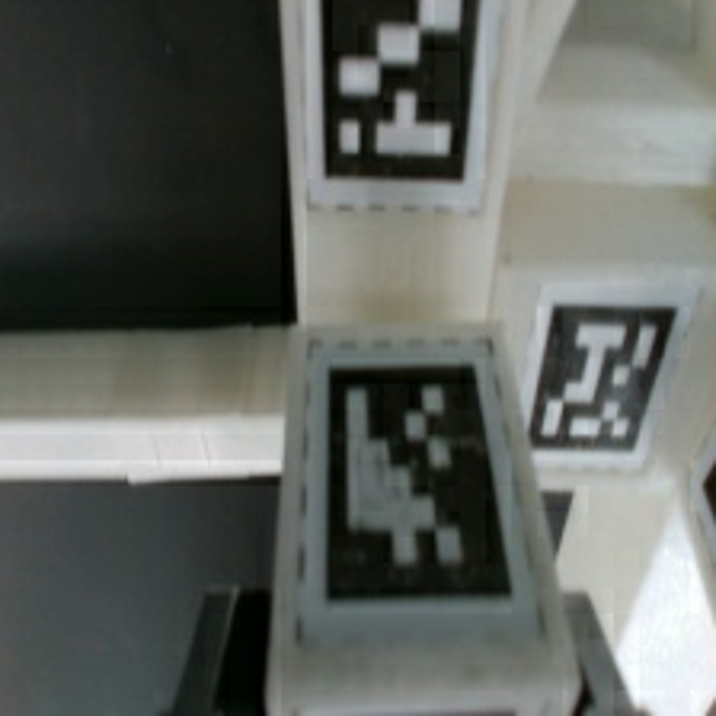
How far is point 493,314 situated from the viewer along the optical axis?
8.5cm

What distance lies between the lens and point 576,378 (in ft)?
0.29

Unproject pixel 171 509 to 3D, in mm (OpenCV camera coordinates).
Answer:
(-100, 46, 263)

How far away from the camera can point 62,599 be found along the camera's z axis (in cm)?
29.8

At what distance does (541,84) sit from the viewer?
0.08m

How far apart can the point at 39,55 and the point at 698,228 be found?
19.1cm

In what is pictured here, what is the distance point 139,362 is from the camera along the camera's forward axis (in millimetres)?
210

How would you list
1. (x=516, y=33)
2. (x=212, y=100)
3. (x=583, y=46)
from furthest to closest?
(x=212, y=100)
(x=583, y=46)
(x=516, y=33)

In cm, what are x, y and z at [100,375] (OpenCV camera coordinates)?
(-10.8, 0.5, 20.9)

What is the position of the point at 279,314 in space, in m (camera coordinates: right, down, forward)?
(-0.035, -0.009, 0.213)

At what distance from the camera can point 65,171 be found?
0.19m

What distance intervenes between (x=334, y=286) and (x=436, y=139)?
22 millimetres

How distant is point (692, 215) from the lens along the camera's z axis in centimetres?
8.2

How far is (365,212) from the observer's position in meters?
0.08

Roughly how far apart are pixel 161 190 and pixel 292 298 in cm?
5.5

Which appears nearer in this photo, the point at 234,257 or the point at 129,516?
the point at 234,257

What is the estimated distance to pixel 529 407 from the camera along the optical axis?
0.09 m

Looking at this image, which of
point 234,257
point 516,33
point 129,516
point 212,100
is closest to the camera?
point 516,33

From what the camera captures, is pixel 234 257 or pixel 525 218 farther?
pixel 234 257

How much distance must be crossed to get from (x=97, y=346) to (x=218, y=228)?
0.06m

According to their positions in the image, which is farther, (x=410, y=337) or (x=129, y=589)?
(x=129, y=589)

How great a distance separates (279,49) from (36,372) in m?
0.13

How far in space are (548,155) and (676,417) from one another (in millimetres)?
37
